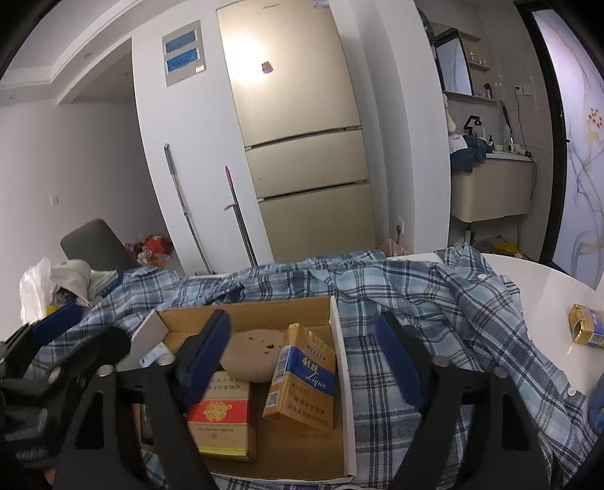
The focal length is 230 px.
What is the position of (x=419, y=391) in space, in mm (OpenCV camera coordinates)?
(40, 47, 61)

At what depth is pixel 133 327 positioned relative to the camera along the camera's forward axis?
10.15 inches

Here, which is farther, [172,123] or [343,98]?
[172,123]

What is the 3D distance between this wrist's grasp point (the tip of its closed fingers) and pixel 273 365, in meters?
0.083

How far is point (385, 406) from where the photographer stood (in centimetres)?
15.3

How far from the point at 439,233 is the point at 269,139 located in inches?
40.98

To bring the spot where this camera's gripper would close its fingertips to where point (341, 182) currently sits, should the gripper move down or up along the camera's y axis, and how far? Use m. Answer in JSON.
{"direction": "up", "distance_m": 0.343}

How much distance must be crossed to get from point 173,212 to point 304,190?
3.784 feet

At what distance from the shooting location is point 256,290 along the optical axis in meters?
0.322

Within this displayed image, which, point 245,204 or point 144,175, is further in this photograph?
point 144,175

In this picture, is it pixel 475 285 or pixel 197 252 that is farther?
pixel 197 252

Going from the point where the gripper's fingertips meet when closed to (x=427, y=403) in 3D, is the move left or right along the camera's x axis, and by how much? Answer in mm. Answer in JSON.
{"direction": "right", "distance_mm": 39}

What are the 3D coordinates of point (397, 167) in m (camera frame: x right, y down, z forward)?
(0.564, -0.493, 1.218)

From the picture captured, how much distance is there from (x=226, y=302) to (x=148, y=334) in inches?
4.96

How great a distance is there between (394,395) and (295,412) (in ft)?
0.299

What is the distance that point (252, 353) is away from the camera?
19.3cm

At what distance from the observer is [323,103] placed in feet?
2.720

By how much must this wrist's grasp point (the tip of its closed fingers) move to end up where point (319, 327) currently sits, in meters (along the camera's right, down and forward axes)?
(0.020, 0.049, 0.123)

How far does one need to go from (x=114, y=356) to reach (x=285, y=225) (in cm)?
102.9

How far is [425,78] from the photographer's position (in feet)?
2.569

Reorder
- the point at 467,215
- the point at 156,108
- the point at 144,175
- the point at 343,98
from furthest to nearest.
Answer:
the point at 144,175
the point at 156,108
the point at 467,215
the point at 343,98

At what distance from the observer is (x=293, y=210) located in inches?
41.43

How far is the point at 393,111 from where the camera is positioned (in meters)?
1.023

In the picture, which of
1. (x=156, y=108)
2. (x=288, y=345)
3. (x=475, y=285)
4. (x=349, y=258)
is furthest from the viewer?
(x=156, y=108)

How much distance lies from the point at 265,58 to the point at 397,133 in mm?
778

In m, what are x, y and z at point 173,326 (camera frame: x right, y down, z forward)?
(-0.175, 0.102, 0.272)

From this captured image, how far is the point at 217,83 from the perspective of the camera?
3.826 ft
